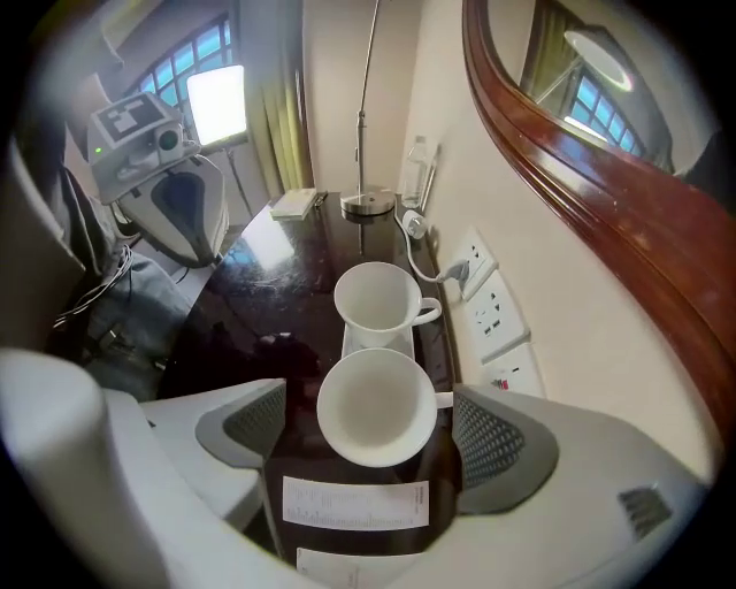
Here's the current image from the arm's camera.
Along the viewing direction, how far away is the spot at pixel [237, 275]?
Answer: 0.347 m.
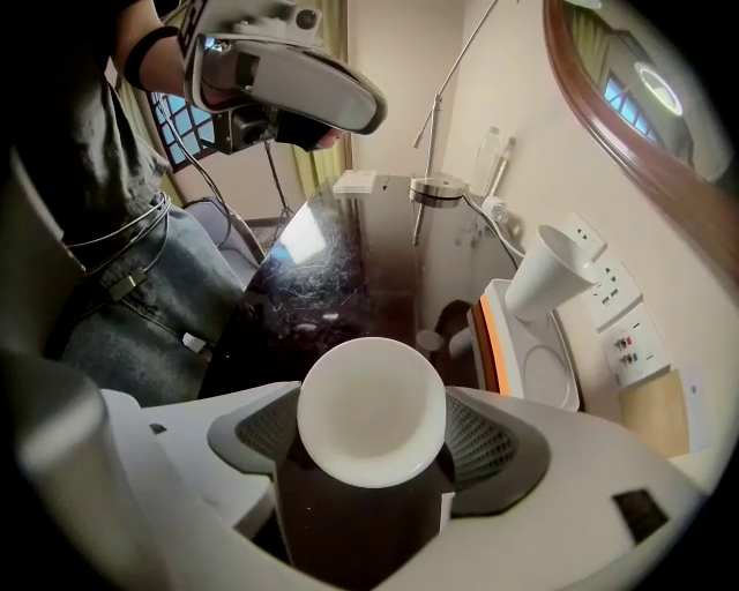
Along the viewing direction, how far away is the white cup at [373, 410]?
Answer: 0.090 m.
